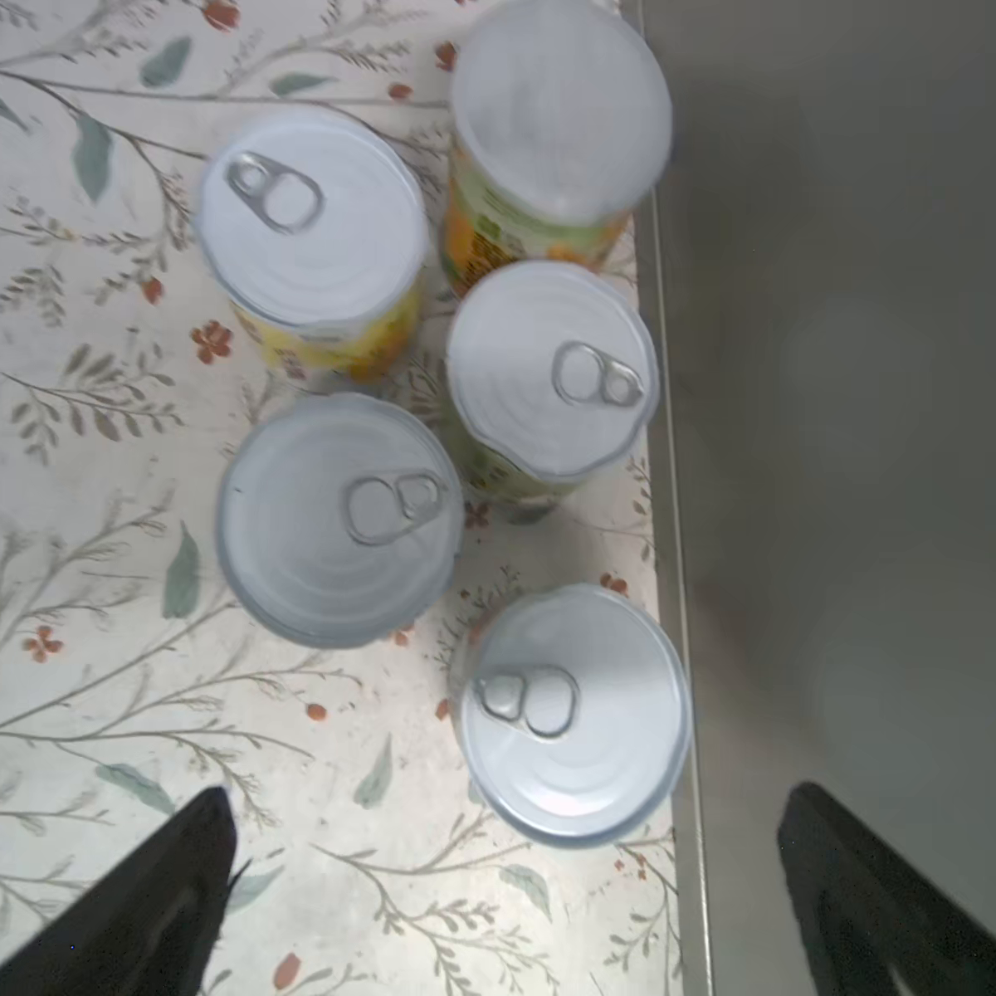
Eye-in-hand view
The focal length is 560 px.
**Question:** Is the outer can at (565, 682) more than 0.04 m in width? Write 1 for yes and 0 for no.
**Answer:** 1

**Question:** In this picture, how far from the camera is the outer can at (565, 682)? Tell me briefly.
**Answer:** Maybe 0.177 m.

